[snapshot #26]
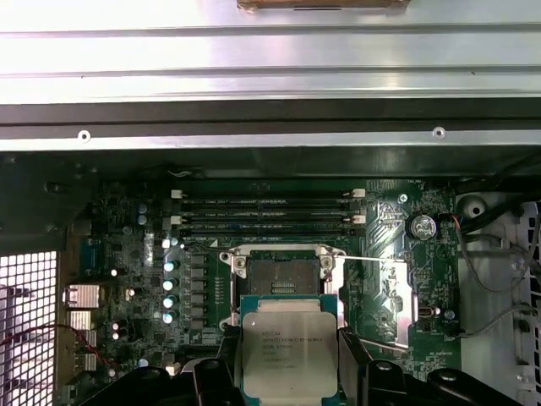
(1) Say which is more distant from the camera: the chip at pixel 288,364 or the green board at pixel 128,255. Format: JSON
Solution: {"value": "green board"}
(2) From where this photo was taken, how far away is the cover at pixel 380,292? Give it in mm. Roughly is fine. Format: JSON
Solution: {"value_mm": 270}
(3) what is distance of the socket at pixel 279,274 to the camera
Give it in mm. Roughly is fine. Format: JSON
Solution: {"value_mm": 270}
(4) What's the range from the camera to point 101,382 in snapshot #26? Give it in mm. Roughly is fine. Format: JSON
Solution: {"value_mm": 258}
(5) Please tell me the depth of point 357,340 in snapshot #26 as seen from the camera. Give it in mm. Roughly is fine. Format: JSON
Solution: {"value_mm": 134}
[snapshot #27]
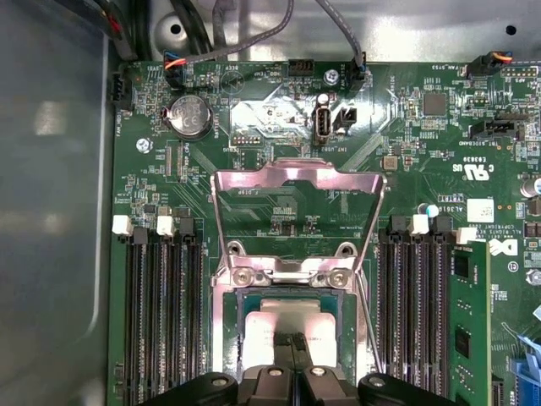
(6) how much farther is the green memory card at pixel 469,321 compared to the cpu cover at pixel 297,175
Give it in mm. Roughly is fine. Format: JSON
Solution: {"value_mm": 25}
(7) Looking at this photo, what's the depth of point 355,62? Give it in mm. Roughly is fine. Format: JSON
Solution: {"value_mm": 152}
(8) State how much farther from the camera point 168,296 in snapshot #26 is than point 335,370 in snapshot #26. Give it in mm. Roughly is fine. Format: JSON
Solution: {"value_mm": 121}
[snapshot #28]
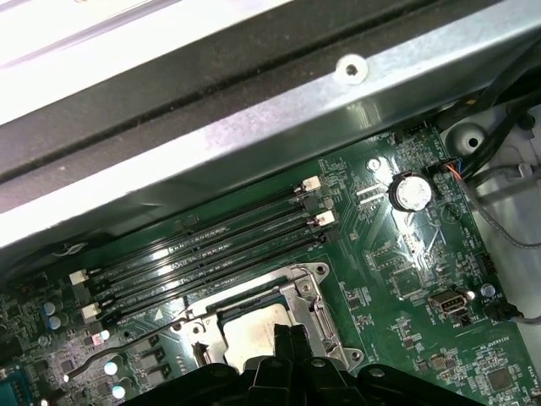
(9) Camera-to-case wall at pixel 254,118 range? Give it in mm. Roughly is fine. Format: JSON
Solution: {"value_mm": 54}
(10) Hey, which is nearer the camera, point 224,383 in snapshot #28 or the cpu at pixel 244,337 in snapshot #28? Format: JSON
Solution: {"value": "point 224,383 in snapshot #28"}
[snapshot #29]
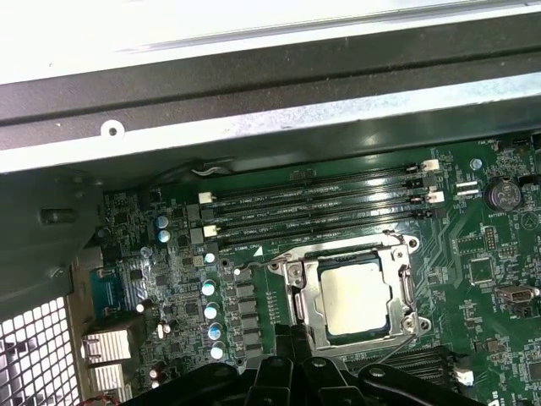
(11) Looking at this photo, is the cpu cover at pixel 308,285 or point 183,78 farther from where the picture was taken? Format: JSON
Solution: {"value": "cpu cover at pixel 308,285"}
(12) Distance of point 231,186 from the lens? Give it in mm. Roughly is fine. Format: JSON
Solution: {"value_mm": 220}
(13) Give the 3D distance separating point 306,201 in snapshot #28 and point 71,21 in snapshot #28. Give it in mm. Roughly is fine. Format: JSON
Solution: {"value_mm": 205}
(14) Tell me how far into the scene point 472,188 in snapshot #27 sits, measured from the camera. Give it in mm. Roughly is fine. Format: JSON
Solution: {"value_mm": 165}
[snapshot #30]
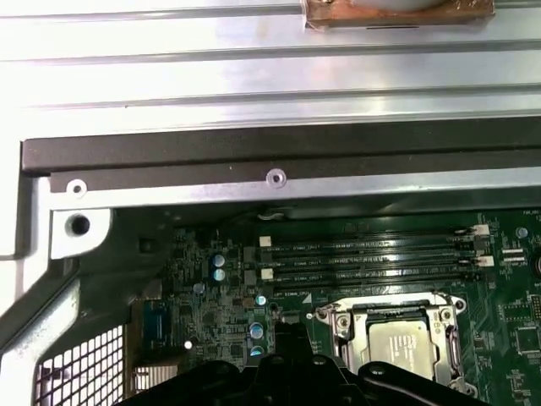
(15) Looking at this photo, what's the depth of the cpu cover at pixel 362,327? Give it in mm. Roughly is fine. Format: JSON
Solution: {"value_mm": 215}
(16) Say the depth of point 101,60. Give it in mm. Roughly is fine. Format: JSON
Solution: {"value_mm": 270}
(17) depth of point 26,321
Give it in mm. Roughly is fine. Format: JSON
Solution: {"value_mm": 92}
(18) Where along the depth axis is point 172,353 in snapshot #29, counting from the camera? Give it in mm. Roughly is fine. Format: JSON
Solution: {"value_mm": 219}
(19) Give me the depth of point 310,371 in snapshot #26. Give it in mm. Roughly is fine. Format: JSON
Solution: {"value_mm": 149}
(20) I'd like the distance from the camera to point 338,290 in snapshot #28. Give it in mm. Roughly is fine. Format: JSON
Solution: {"value_mm": 200}
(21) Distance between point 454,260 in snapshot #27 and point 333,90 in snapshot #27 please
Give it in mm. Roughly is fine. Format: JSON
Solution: {"value_mm": 101}
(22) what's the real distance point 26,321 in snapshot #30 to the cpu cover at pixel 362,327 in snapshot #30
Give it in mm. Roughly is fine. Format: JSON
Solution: {"value_mm": 183}
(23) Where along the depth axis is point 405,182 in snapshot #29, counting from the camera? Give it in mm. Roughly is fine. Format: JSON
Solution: {"value_mm": 221}
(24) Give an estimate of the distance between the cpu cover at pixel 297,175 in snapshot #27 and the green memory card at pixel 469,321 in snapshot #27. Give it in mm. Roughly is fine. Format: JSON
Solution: {"value_mm": 101}
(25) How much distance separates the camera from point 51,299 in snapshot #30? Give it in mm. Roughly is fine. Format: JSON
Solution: {"value_mm": 94}
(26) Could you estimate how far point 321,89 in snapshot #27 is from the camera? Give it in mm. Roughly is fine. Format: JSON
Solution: {"value_mm": 169}
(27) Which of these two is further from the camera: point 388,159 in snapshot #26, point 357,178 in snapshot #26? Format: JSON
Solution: {"value": "point 357,178 in snapshot #26"}
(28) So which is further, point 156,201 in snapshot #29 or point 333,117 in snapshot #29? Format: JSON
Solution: {"value": "point 156,201 in snapshot #29"}
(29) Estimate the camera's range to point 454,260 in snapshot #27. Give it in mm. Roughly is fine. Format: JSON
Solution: {"value_mm": 155}
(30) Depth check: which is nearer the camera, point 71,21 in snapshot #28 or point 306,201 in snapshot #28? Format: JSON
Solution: {"value": "point 306,201 in snapshot #28"}
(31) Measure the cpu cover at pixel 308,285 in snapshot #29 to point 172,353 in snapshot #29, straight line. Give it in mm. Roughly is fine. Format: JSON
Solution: {"value_mm": 100}
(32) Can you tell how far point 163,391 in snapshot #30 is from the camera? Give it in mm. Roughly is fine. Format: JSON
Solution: {"value_mm": 93}
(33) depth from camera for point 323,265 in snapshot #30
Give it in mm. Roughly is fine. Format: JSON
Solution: {"value_mm": 227}
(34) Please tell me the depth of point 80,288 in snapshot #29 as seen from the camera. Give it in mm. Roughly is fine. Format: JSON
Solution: {"value_mm": 195}
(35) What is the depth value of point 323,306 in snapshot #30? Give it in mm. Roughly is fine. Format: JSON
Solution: {"value_mm": 223}
